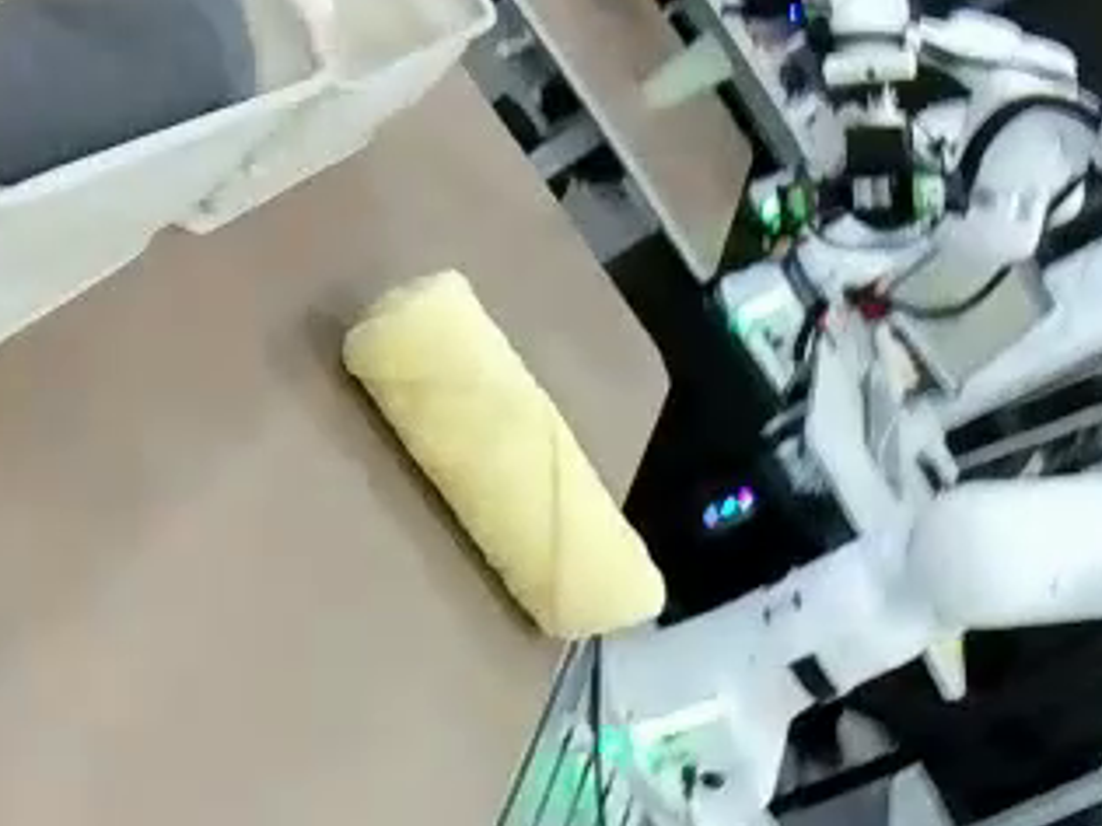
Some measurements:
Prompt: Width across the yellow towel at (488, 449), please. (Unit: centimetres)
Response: 8.2 centimetres

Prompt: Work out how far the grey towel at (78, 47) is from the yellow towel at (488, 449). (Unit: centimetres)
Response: 35.1 centimetres

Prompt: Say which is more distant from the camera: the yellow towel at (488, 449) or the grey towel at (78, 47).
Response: the yellow towel

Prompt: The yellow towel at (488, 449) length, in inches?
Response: 8.7 inches

